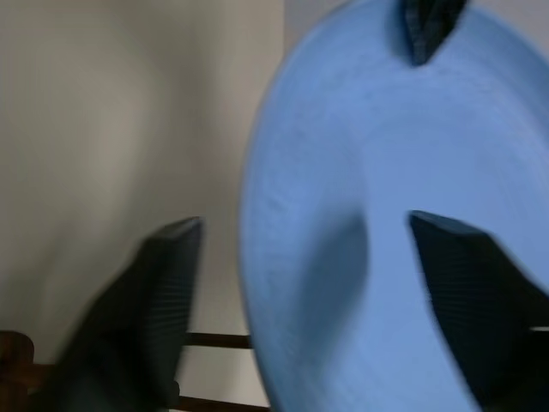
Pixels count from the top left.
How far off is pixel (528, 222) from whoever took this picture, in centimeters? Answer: 14.4 cm.
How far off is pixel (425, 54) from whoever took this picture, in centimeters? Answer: 13.6 cm.
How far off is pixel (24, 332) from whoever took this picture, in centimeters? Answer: 16.8 cm.
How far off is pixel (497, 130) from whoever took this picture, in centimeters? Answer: 15.7 cm.
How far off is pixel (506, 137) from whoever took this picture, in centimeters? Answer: 15.9 cm.
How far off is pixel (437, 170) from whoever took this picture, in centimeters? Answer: 14.1 cm.
